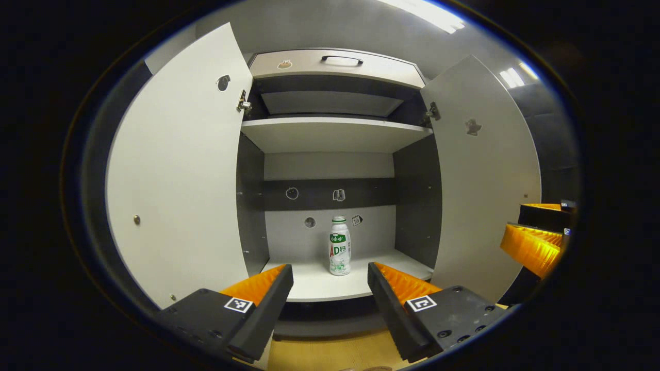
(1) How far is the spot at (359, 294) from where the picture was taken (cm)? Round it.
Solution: 32 cm
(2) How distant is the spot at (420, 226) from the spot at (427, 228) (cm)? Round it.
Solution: 4 cm
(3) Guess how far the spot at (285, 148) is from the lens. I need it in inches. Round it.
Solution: 21 in
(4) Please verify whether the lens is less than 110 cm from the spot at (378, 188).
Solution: Yes
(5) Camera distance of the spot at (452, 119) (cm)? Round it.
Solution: 27 cm
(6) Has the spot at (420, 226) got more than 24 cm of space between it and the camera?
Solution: Yes
